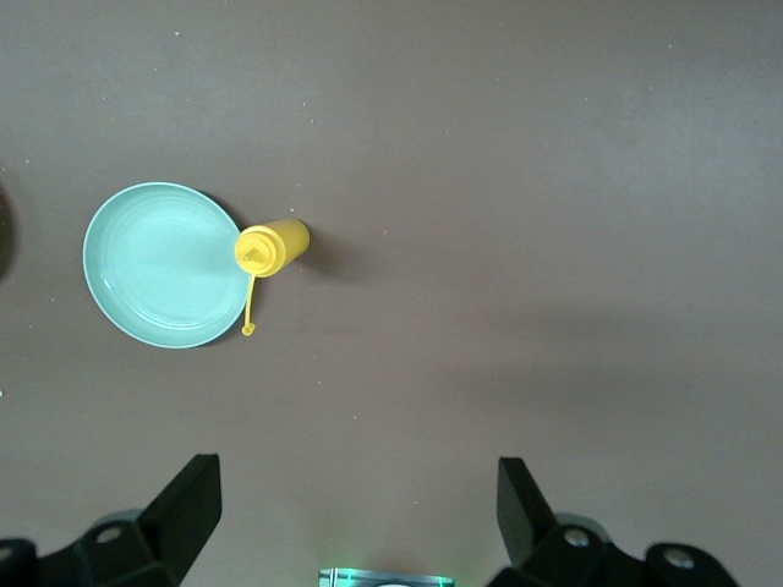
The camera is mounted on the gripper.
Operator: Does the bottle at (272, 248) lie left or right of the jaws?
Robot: left
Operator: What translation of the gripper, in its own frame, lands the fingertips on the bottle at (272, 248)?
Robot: 9.6 cm to the left, 7.1 cm up and 27.0 cm forward
